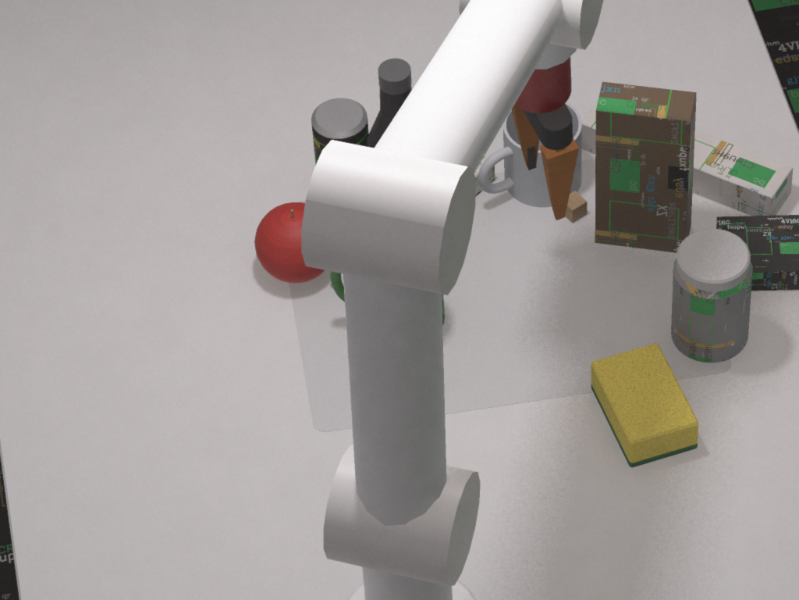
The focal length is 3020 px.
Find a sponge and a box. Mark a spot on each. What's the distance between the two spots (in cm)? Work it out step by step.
Sponge: pixel (644, 405), depth ~ 273.0 cm
Box: pixel (644, 166), depth ~ 281.3 cm
Gap across the image ~ 21.9 cm
Depth gap = 281.3 - 273.0 = 8.3 cm
Straight-line distance = sqrt(gap across the image**2 + depth gap**2) = sqrt(21.9**2 + 8.3**2) = 23.4 cm
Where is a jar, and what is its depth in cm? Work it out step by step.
Pixel: (711, 296)
Opposite edges: (707, 361), (715, 229)
Size in pixels = sqrt((715 - 707)**2 + (361 - 229)**2) = 132 px
Physical size ~ 12.8 cm
Distance from the camera = focal length * physical size / size in pixels = 3020 * 12.8 / 132 = 292.8 cm
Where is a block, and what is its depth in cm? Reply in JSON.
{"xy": [576, 207], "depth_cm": 291.5}
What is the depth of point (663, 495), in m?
2.711
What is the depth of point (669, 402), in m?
2.731
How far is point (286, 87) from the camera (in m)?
3.065
